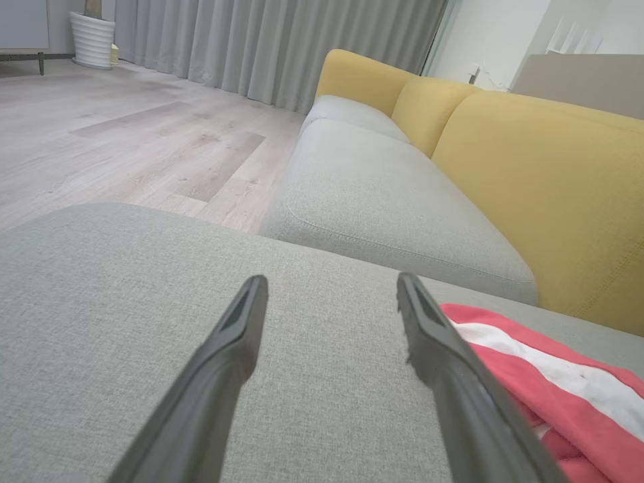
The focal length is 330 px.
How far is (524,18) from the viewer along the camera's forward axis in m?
1.656

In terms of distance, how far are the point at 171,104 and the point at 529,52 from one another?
219.2 cm

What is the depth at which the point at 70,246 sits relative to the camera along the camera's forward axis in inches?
12.09

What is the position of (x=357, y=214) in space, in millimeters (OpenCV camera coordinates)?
(66, -50, 611)

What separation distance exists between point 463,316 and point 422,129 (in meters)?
1.661

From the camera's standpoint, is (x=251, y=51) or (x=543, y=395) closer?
(x=543, y=395)

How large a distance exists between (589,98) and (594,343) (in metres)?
1.134

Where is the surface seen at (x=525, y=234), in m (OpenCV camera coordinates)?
(0.490, -0.017, 0.773)

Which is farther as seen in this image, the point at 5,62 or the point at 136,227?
the point at 5,62

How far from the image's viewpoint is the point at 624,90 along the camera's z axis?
3.232ft

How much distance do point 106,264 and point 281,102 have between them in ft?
11.754

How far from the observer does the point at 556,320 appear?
0.429 metres

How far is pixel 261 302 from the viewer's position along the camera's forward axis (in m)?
0.096

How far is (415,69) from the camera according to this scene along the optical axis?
11.064 feet

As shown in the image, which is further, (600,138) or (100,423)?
(600,138)

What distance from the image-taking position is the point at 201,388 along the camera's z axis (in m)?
0.065

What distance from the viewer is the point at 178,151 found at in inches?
63.31
